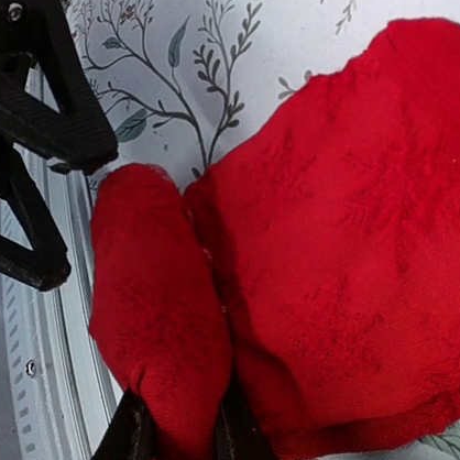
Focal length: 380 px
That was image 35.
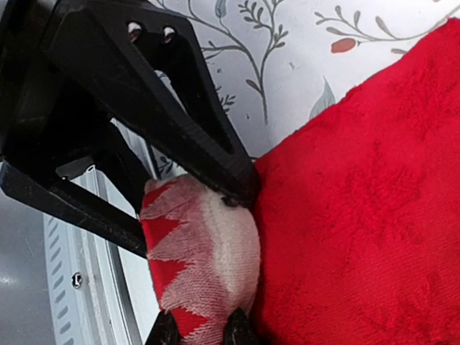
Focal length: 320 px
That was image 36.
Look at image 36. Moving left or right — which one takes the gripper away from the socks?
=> left
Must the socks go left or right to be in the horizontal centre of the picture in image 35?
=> right
